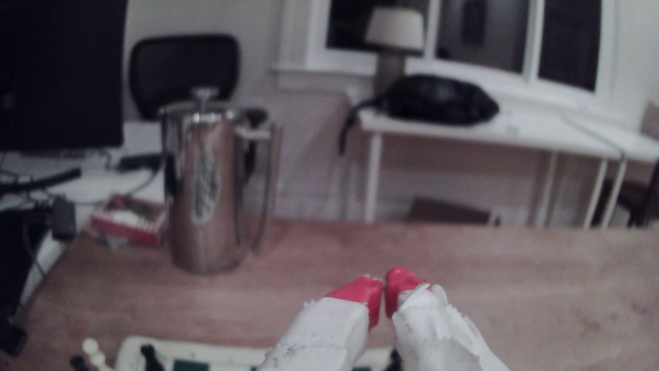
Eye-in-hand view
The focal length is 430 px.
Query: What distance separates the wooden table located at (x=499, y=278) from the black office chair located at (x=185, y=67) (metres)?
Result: Around 1.436 m.
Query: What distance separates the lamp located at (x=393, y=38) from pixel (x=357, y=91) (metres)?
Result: Around 0.319 m.
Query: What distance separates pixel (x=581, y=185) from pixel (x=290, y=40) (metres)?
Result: Around 1.534 m.
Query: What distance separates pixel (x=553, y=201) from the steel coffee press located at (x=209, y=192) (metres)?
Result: Around 1.860 m.
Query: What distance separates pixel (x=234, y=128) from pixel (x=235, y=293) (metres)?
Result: Around 0.171 m.
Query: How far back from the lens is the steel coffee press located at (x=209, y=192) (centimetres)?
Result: Looks like 41.0 cm.
